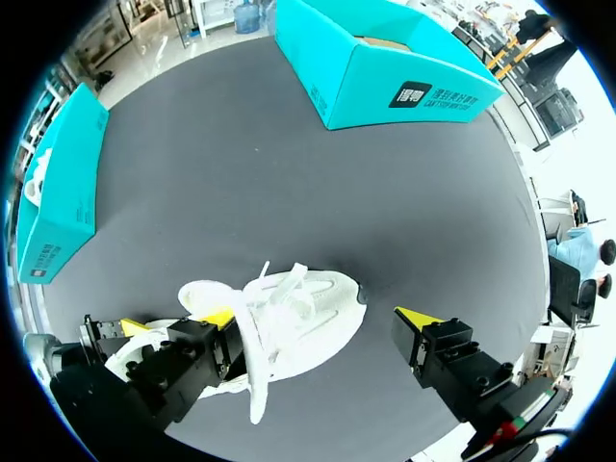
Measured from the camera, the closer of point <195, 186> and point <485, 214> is point <195, 186>.
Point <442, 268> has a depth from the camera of 252 millimetres.
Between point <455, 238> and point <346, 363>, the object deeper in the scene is point <455, 238>.
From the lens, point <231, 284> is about 206 millimetres away.
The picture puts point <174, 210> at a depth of 204 millimetres.
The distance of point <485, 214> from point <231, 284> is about 426 millimetres.
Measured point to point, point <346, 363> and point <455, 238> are 239 millimetres apart.
